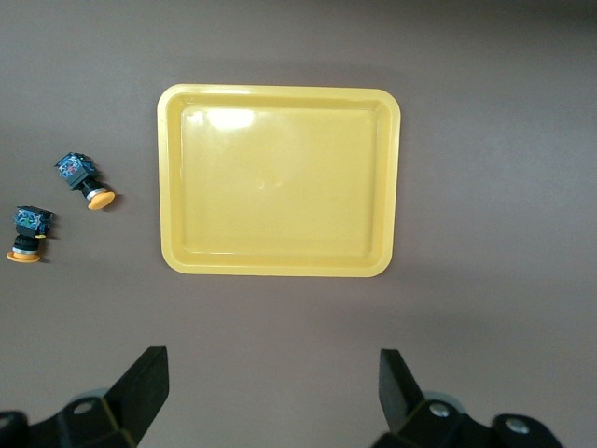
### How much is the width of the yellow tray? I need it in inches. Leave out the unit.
13.2

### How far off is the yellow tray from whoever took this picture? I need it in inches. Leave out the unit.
21.0

